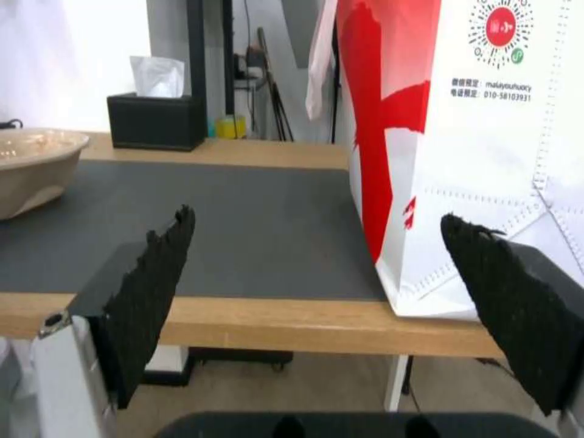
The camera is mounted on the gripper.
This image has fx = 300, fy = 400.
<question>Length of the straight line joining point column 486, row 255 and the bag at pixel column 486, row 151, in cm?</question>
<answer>15 cm</answer>
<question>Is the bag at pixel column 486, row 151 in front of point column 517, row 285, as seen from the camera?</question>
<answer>no</answer>
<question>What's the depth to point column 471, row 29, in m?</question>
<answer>0.21 m</answer>
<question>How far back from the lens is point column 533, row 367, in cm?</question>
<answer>8 cm</answer>
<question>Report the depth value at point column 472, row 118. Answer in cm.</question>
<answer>22 cm</answer>
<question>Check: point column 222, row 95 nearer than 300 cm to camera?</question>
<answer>yes</answer>
